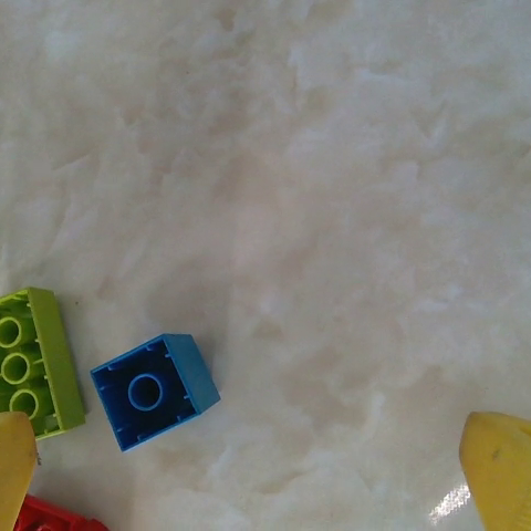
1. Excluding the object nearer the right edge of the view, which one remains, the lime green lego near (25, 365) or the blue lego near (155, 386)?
the lime green lego
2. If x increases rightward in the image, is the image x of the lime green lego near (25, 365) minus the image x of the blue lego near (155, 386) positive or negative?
negative
